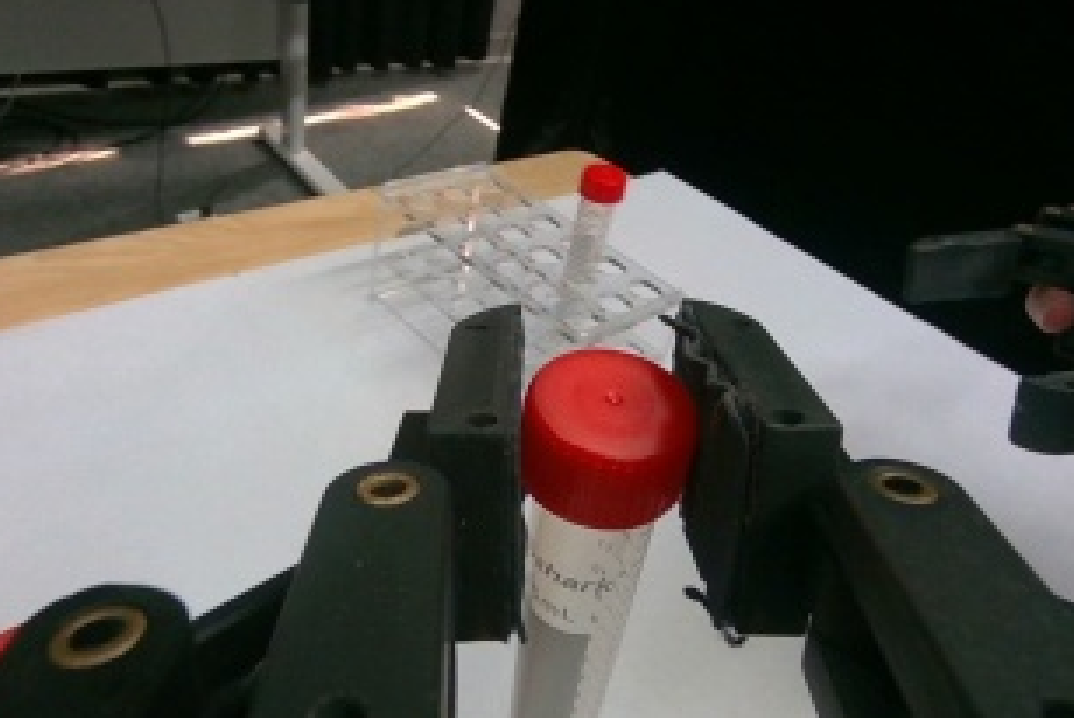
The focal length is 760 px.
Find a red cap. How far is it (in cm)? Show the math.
Position in the image: (606, 404)
Endpoints: (608, 351), (608, 527)
Span in pixels = 527 − 351 = 176 px
True span ≈ 2.1 cm
Depth = focal length × true span / span in pixels = 760 × 2.1 / 176 = 9.1 cm
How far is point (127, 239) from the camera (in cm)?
48.2
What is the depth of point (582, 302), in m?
0.358
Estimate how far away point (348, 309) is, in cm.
43.7
